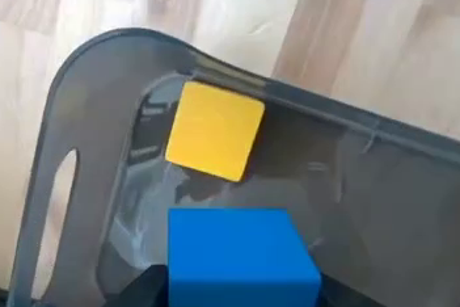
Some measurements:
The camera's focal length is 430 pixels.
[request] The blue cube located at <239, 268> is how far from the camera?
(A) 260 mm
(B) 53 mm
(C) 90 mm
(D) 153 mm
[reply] C
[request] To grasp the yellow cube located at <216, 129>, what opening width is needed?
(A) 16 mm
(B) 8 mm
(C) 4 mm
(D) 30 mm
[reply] D
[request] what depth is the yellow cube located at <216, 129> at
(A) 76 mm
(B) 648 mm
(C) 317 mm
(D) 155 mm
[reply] D
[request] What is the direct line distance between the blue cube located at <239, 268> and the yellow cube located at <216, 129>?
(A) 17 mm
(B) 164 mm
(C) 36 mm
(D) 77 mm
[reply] D
